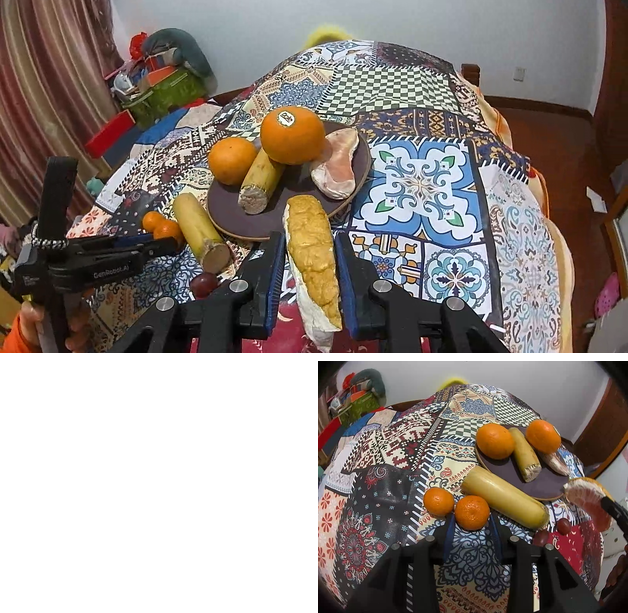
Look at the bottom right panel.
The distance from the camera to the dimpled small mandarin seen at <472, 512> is 11.1 cm.
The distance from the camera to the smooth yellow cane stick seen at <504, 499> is 12.3 cm.
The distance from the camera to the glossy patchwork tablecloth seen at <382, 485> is 12.0 cm.
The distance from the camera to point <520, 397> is 106.0 cm.
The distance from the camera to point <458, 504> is 11.7 cm.
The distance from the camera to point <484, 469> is 13.5 cm.
